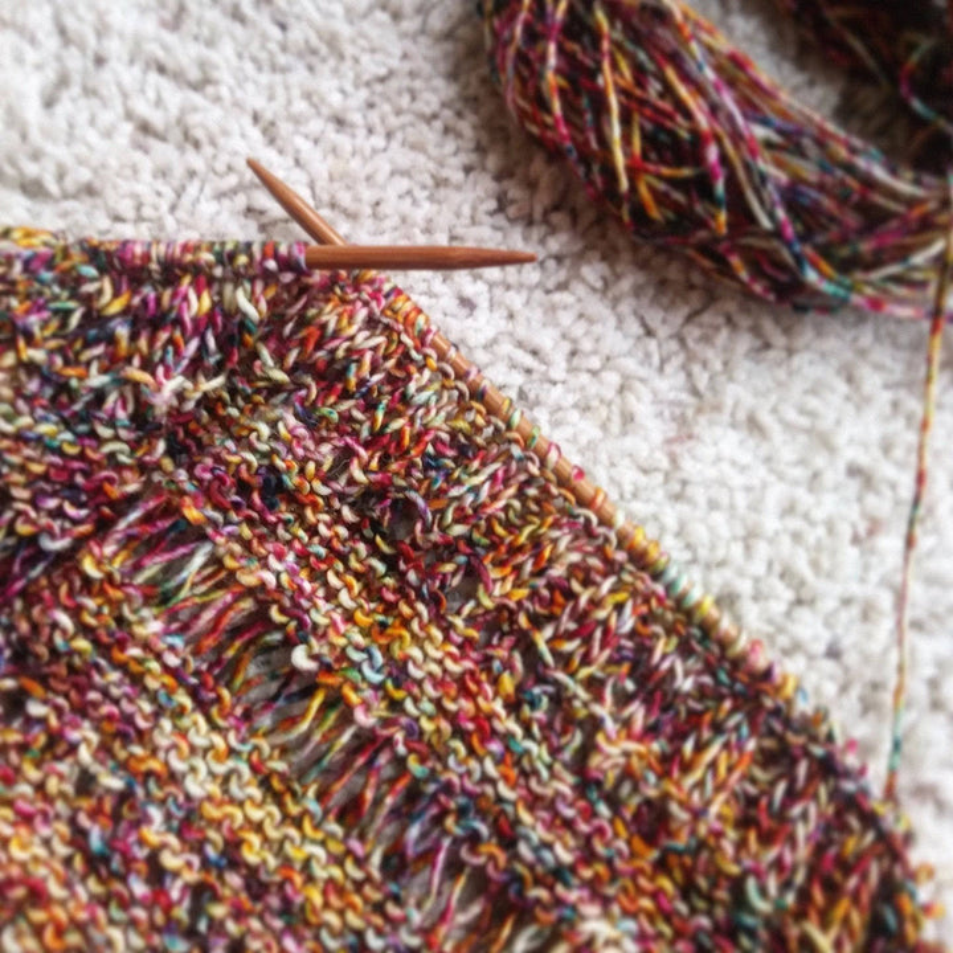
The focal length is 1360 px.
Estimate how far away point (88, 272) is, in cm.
23.0
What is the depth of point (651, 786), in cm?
22.3
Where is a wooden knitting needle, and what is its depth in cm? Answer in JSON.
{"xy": [522, 429], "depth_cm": 23.9}
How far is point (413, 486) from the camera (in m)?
0.24
